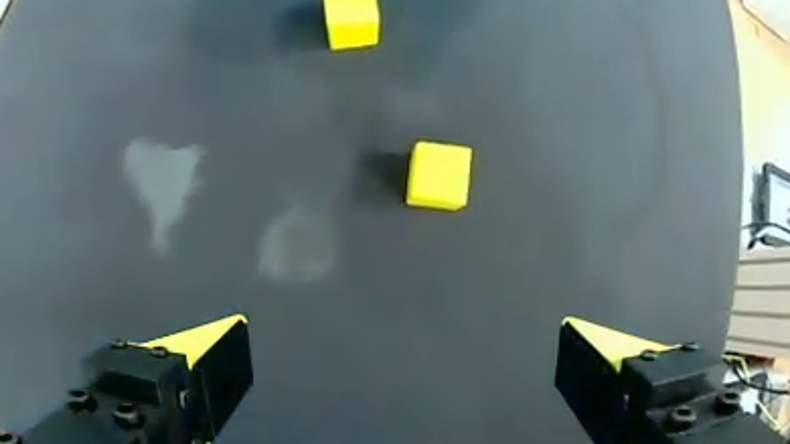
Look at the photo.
Q1. What would you say the width of the yellow cube seen at 438,165 is?
A1. 3.1 centimetres.

Q2. Guess how far the yellow cube seen at 438,165 is from the lens.
A2. 22.7 centimetres.

